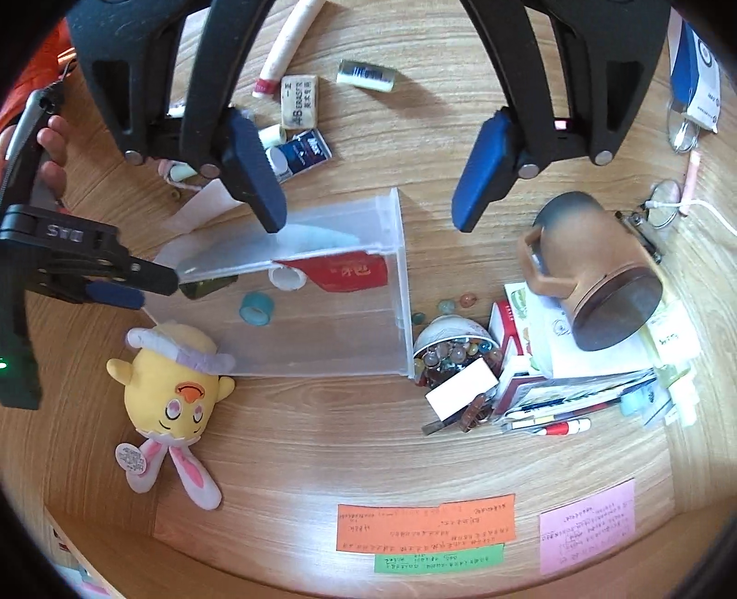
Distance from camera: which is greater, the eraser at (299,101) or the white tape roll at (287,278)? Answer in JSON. {"estimate": "white tape roll"}
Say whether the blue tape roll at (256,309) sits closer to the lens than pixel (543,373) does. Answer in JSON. {"estimate": false}
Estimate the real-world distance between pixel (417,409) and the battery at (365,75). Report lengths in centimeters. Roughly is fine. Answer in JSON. {"estimate_cm": 35}
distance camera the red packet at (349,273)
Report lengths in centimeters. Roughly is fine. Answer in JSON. {"estimate_cm": 21}
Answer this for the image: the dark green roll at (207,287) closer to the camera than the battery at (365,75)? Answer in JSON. {"estimate": false}
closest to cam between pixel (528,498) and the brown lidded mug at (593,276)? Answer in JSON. {"estimate": "brown lidded mug at (593,276)"}
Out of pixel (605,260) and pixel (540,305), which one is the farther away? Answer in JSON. {"estimate": "pixel (540,305)"}
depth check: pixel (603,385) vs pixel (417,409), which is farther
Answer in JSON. {"estimate": "pixel (417,409)"}
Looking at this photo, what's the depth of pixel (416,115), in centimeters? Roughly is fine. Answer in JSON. {"estimate_cm": 17}
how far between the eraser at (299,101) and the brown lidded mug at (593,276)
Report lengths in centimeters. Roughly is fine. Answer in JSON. {"estimate_cm": 23}
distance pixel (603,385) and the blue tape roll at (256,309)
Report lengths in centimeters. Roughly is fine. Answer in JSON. {"estimate_cm": 37}
